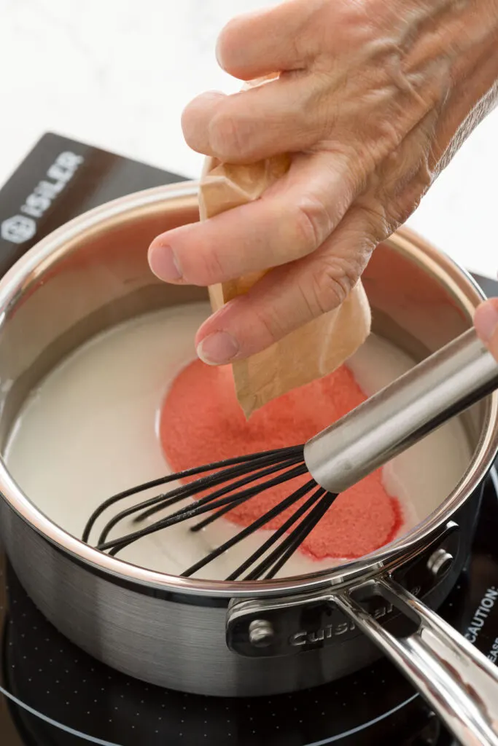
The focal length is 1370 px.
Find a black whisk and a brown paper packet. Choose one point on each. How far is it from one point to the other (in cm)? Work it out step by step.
Black whisk: at (222, 503), depth ≈ 49.1 cm
Brown paper packet: at (302, 342), depth ≈ 49.6 cm
Gap across the image ≈ 6.5 cm
Depth gap = 49.6 − 49.1 = 0.5 cm
Distance = √(gap across the image² + depth gap²) = √(6.5² + 0.5²) = 6.5 cm
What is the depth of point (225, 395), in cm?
58.0
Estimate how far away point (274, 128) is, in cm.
43.1
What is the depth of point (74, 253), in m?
0.580
